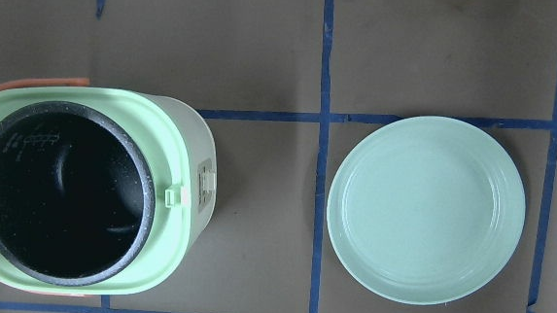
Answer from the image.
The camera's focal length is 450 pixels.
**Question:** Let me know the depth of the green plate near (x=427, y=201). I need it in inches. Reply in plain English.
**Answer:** The range from the camera to the green plate near (x=427, y=201) is 18.9 in.

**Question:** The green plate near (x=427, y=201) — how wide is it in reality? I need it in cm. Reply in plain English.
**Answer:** The green plate near (x=427, y=201) is roughly 20.2 cm across.

